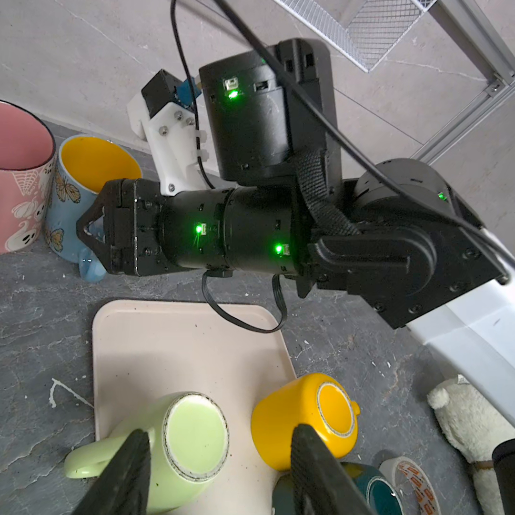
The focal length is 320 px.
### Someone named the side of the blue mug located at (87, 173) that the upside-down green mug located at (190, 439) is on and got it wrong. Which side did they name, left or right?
Left.

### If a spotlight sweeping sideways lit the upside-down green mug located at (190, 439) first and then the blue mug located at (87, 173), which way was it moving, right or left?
Left.

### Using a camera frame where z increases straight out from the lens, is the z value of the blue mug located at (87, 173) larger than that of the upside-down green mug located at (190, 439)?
Yes.

